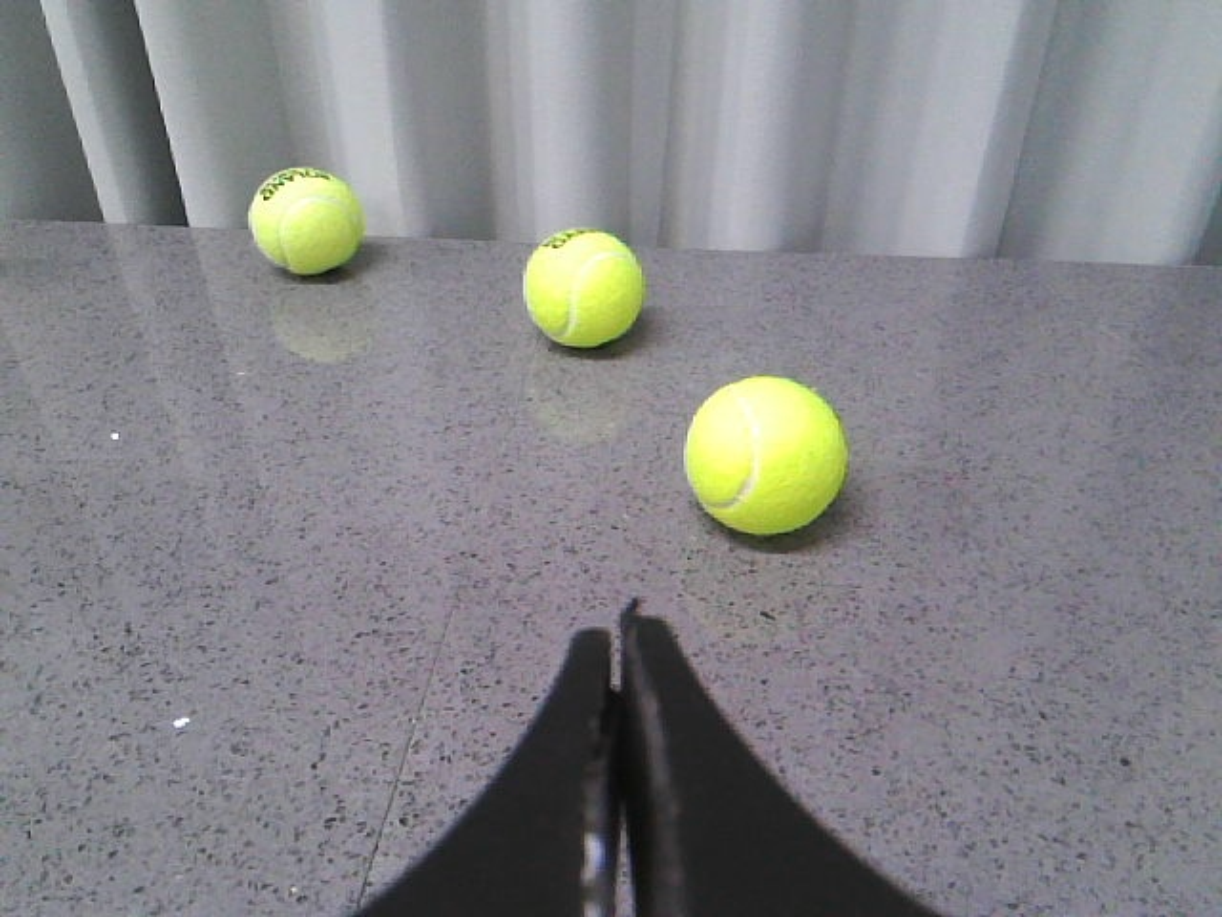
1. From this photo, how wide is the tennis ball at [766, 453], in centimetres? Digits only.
7
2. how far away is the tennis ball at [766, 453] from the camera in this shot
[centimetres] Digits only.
37
